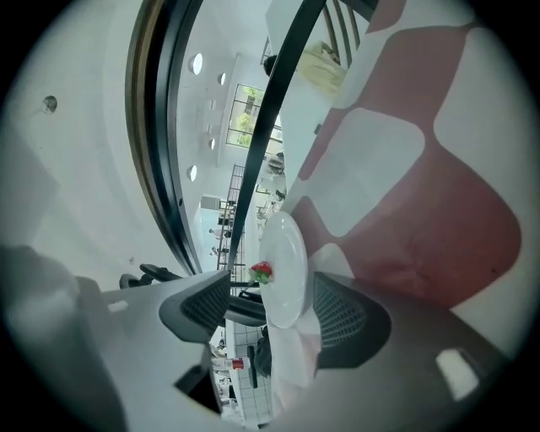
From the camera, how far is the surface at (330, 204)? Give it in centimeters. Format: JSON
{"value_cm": 10.6}
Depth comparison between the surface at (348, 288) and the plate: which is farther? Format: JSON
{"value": "plate"}
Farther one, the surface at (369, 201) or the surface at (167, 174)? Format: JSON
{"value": "surface at (167, 174)"}
